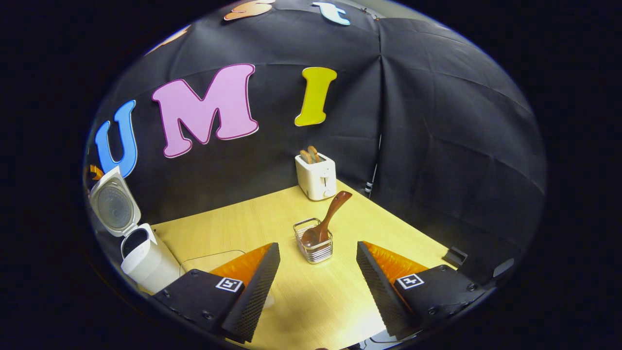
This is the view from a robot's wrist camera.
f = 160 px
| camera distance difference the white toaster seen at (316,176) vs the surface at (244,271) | 0.510m |
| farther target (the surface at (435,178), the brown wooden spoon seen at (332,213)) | the surface at (435,178) |
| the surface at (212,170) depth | 0.516m |
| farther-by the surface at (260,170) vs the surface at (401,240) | 0.248m |
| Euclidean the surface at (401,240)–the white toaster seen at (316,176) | 0.404m |
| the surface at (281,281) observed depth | 0.313m |
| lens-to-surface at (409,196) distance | 0.679m |
